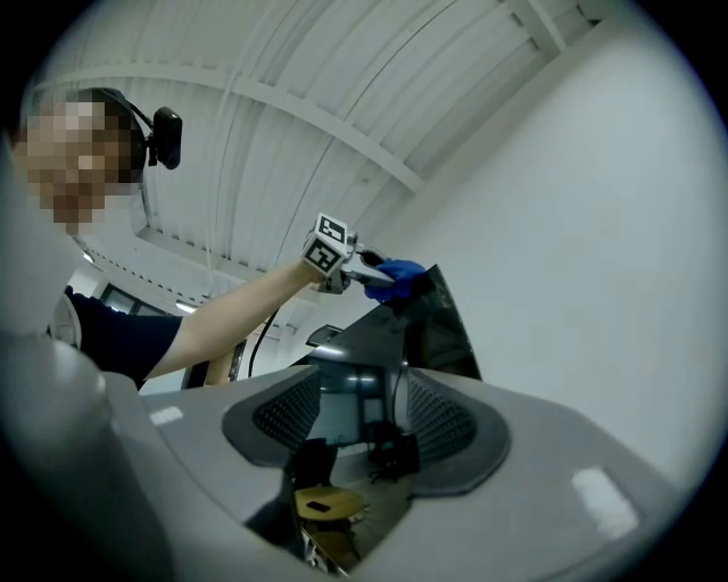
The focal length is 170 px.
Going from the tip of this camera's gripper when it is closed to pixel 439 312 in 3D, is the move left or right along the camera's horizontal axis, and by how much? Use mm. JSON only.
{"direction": "right", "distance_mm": 127}

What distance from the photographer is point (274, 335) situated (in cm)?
303.1

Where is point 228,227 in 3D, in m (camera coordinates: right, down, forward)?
(-1.397, -0.597, 1.404)

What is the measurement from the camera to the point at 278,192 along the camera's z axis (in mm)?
1227

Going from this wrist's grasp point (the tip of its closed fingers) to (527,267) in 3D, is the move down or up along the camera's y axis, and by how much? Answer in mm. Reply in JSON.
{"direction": "up", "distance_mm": 122}

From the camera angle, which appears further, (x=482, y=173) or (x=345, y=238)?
(x=482, y=173)

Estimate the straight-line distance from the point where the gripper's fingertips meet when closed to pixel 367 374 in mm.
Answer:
281

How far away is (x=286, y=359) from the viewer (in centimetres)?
279.0

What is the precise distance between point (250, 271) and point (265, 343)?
174.5 centimetres

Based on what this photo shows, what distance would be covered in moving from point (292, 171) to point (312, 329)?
1.857 meters

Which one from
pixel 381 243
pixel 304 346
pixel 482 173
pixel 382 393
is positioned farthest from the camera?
pixel 304 346

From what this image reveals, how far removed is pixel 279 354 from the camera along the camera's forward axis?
2.797 meters

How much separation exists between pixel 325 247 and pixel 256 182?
1421 millimetres

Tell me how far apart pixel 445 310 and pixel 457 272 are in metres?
0.562

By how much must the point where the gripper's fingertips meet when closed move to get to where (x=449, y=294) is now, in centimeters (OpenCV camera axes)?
(14.3, -4.0, 16.0)

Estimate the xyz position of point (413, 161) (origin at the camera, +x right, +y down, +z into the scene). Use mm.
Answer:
(349, -945, 1108)

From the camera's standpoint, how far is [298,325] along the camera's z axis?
3015 mm

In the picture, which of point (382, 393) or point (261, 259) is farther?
point (261, 259)

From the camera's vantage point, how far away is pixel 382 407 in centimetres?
28.7

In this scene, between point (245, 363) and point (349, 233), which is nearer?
point (349, 233)

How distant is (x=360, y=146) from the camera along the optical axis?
0.897 metres

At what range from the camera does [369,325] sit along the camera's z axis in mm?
411

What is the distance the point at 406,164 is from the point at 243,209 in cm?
144.2

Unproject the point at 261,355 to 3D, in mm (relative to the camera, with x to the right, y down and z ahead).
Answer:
(-1947, 1252, 2751)

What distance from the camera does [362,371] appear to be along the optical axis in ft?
1.216

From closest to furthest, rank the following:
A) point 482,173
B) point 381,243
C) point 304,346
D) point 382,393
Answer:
point 382,393 < point 482,173 < point 381,243 < point 304,346

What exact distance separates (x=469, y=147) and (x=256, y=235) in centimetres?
194.6
